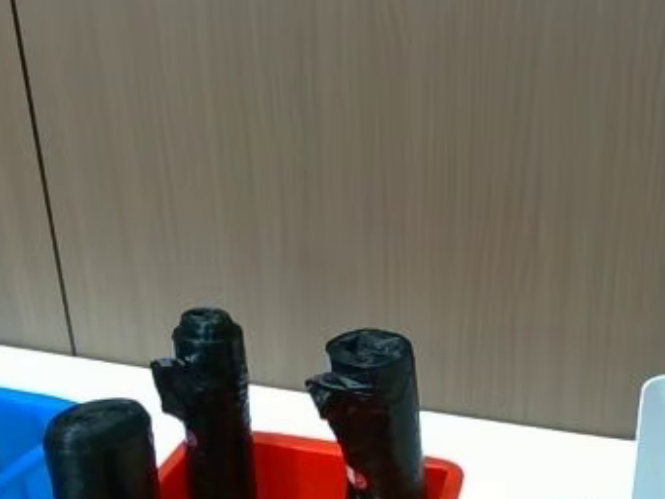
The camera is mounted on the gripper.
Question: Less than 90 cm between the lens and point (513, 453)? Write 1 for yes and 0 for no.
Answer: 1

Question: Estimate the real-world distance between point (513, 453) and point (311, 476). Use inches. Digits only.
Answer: 7.5

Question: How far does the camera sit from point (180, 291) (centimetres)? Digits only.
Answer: 69.6

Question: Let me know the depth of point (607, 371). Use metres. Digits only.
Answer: 0.579

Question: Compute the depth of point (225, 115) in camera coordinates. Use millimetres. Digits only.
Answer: 627

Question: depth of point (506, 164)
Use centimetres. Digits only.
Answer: 55.9

